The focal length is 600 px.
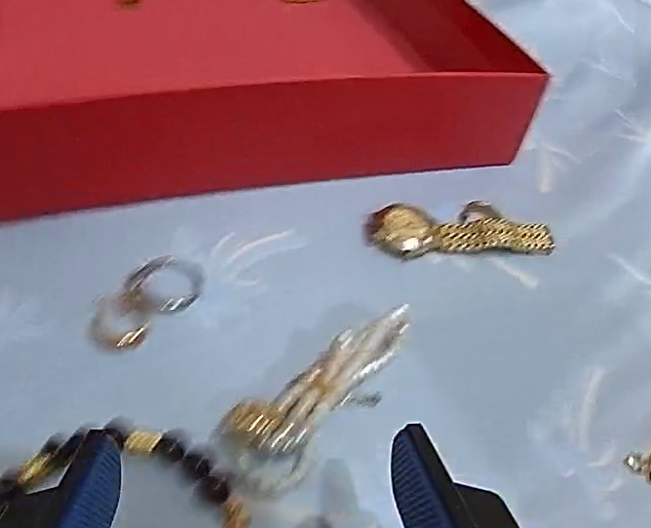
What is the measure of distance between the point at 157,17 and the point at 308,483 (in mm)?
274

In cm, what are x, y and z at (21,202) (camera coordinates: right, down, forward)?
(-10.6, -2.3, 19.0)

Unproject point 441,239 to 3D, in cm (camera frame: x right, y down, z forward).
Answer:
(4.4, -0.9, 22.3)

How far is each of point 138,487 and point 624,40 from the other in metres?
0.494

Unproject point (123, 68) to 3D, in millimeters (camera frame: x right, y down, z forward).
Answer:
(-98, -98, 274)

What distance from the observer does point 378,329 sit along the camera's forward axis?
0.566ft

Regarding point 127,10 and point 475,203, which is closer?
point 475,203

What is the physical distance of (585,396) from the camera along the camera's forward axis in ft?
0.619

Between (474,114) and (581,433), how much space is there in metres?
0.132

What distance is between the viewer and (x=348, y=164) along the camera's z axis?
23.6 centimetres

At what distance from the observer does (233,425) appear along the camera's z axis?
15.1 centimetres

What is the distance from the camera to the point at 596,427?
0.593 feet

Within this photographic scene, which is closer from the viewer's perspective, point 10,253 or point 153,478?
point 153,478

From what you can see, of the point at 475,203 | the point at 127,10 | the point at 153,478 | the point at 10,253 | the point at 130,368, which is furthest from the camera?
the point at 127,10

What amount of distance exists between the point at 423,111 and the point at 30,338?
16.4cm

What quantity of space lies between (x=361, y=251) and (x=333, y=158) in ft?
0.133

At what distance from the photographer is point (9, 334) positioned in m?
0.165

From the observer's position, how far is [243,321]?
7.30 inches

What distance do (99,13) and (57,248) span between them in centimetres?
19.0

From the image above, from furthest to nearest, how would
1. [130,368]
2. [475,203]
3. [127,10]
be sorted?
[127,10], [475,203], [130,368]

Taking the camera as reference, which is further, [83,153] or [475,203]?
[475,203]

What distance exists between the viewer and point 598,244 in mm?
246

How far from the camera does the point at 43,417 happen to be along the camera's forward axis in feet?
0.490
